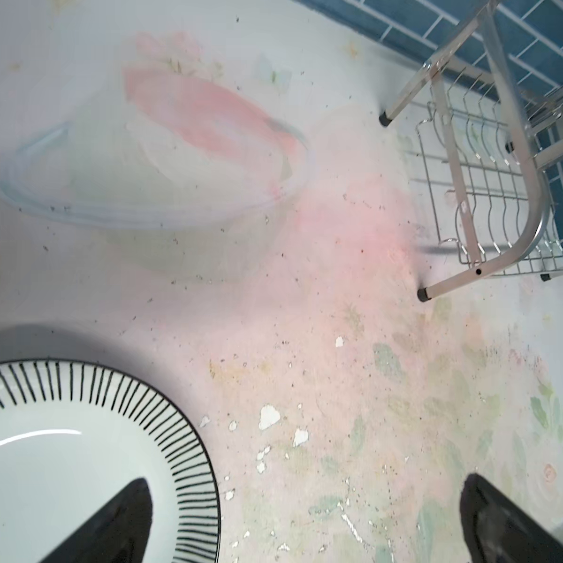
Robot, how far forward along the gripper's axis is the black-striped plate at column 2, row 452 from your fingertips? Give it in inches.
2.6 in.
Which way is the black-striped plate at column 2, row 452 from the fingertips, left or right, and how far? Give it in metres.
0.178 m left.
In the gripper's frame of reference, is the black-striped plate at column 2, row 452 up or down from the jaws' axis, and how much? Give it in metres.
0.068 m down.
